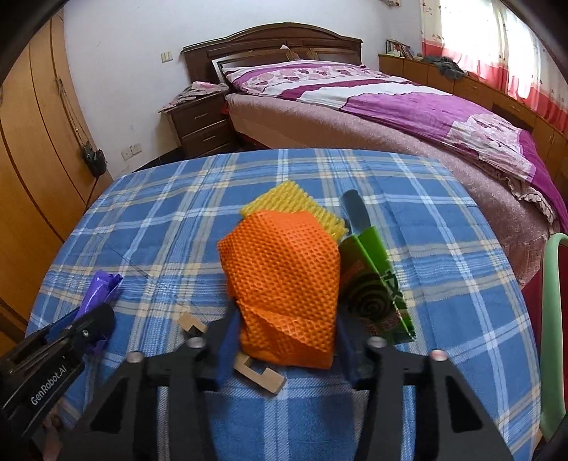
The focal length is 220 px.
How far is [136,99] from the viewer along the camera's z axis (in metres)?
1.10

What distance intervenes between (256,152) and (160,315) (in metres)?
0.24

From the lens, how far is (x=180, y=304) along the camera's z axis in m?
0.14

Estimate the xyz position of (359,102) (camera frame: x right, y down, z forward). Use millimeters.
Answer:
(285, -555, 669)

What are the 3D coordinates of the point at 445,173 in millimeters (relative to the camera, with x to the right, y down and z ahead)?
(218, -99, 224)

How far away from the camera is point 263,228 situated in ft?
0.39

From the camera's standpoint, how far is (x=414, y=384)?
61 mm

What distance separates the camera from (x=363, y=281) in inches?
4.03

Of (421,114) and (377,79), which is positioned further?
(377,79)

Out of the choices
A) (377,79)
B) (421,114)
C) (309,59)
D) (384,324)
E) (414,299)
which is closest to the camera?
(384,324)

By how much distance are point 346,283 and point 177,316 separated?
0.12 m

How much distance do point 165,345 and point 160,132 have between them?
187.9 centimetres

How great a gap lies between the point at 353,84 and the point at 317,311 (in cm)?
147.8

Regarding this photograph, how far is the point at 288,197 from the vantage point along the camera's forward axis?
0.588 feet

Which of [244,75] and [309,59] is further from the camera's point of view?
[309,59]

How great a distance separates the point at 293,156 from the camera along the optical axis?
0.865ft

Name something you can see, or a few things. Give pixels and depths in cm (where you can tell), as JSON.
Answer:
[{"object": "tabletop", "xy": [462, 284], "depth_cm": 12.5}, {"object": "orange foam net", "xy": [284, 270]}]

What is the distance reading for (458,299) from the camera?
117 mm
